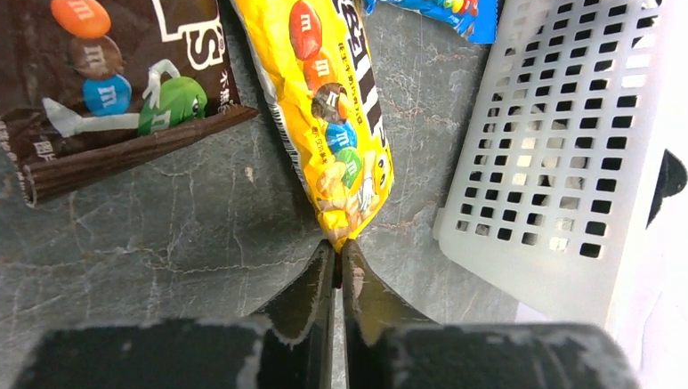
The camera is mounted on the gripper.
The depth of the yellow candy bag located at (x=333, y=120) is 0.117 metres.
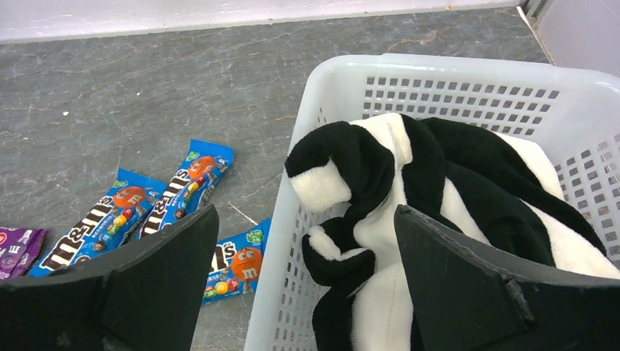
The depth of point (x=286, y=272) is 0.208 metres.
